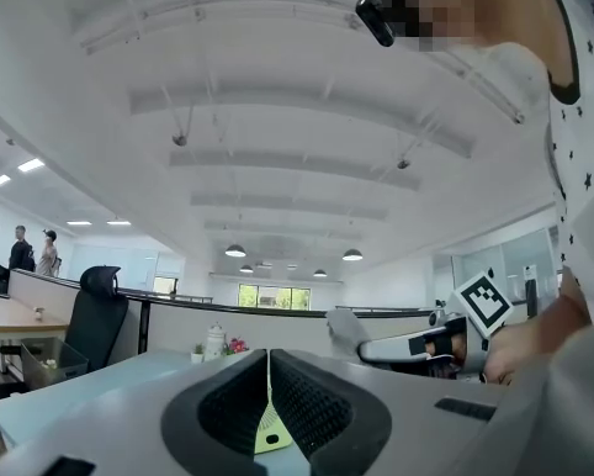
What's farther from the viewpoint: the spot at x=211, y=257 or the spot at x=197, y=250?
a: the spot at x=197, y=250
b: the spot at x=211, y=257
b
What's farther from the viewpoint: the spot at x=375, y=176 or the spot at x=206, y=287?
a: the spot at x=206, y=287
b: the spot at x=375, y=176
a
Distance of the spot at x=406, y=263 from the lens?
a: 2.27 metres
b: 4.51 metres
b
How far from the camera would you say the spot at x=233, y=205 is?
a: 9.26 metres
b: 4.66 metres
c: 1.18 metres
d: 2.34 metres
b
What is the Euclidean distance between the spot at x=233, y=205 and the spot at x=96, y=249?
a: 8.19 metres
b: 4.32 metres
b
